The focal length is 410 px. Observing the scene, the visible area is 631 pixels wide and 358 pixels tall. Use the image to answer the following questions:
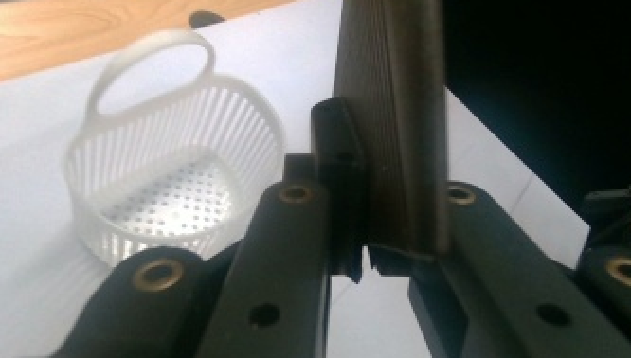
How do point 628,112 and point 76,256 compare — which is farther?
point 628,112

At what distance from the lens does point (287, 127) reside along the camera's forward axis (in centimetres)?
42.1

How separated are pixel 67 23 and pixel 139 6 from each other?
0.258ft

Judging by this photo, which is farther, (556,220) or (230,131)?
(556,220)

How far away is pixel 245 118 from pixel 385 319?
20.8 cm

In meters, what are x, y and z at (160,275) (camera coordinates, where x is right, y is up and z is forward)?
(-0.024, -0.015, 0.064)

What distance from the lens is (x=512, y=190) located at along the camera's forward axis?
0.536 metres

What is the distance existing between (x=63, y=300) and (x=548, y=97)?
71.9cm

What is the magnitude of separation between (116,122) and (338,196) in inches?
7.87

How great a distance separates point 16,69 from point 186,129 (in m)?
0.165

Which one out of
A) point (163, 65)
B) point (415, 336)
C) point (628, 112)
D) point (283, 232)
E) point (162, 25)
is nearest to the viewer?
point (283, 232)

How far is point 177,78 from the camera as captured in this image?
1.277 feet

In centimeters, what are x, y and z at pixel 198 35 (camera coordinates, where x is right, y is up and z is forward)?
(-6.8, 8.3, 23.8)

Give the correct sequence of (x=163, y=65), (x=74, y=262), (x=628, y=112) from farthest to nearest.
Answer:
(x=628, y=112) → (x=163, y=65) → (x=74, y=262)

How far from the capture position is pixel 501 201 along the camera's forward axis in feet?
1.681

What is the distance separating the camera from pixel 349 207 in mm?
90

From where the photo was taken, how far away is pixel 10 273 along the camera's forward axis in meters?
0.260

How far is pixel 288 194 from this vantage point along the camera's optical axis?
8.5cm

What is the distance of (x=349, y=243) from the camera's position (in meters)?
0.091

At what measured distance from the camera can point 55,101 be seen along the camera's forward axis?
0.330 metres

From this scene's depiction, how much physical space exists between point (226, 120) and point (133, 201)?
9.3 centimetres

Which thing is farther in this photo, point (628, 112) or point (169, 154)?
point (628, 112)

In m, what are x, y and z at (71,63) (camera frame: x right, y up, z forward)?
(-0.209, 0.099, 0.353)
